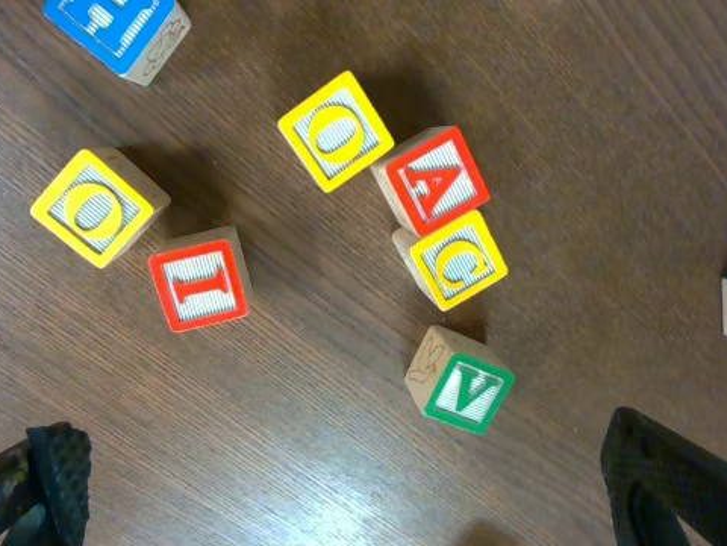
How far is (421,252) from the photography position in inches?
7.27

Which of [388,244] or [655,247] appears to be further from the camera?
[655,247]

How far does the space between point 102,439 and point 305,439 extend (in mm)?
92

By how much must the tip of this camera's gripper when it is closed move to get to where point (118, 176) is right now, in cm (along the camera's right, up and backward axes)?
(-7.5, 6.6, -6.5)

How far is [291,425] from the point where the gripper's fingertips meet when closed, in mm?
139

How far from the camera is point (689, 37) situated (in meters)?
0.211

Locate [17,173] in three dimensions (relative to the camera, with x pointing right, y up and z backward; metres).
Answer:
(-0.134, 0.038, -0.180)

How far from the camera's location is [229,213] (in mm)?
198

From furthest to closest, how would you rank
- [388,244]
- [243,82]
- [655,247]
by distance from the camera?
[655,247] → [388,244] → [243,82]

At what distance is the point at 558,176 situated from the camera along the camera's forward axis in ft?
0.713

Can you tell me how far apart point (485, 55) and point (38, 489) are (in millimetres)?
201

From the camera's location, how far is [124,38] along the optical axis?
14.9 centimetres

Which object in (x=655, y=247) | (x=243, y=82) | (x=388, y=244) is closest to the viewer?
(x=243, y=82)

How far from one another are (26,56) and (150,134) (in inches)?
1.99

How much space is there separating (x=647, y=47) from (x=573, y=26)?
0.034 meters

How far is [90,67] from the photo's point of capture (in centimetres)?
17.6

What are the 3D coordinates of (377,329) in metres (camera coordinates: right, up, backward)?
(0.006, -0.025, -0.222)

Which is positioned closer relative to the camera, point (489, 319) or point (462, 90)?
point (462, 90)

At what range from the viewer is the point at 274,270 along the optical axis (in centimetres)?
20.7

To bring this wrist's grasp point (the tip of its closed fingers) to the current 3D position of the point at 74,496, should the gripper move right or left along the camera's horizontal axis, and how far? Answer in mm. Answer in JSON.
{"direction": "left", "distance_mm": 43}

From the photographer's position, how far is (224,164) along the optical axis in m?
0.193

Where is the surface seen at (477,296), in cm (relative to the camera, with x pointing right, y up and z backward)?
(5.1, -1.1, -22.5)

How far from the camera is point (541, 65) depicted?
0.204 m

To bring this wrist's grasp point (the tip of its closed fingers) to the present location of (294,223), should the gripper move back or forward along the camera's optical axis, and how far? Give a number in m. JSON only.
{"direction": "forward", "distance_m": 0.109}

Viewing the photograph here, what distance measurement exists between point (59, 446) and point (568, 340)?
0.218m
